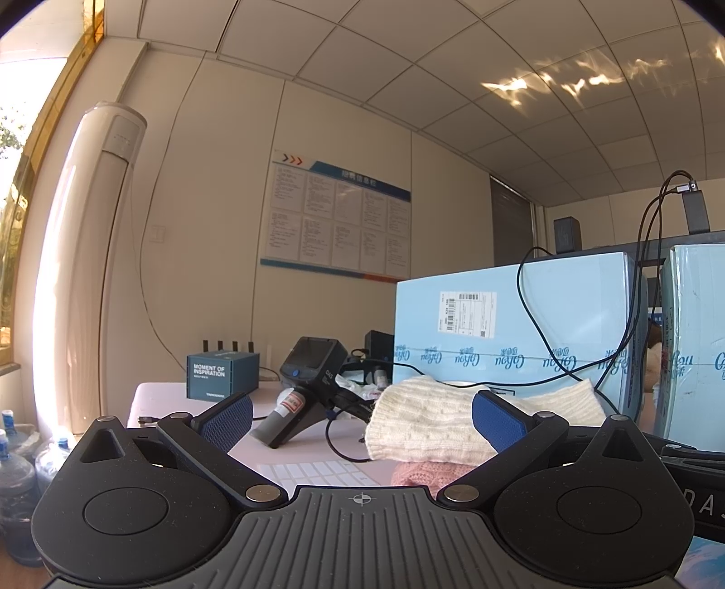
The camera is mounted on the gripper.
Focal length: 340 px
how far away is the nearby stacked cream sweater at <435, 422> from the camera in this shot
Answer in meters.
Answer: 0.30 m
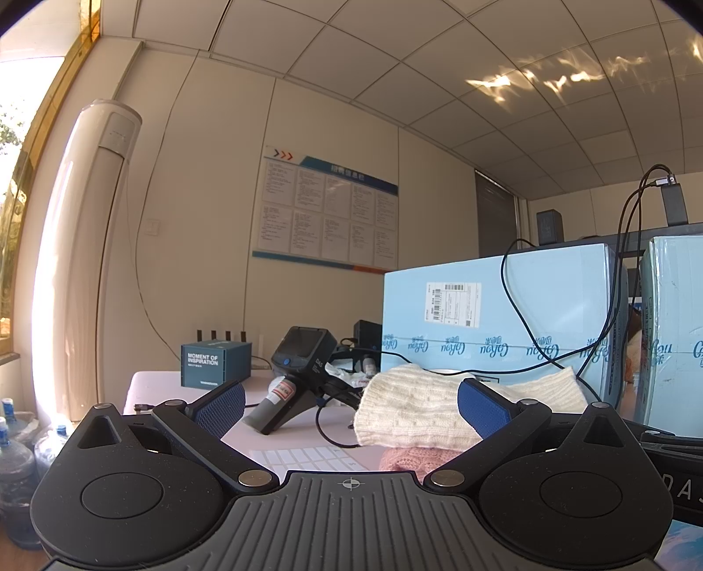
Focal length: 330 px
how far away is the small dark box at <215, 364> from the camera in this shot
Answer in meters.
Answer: 0.66 m
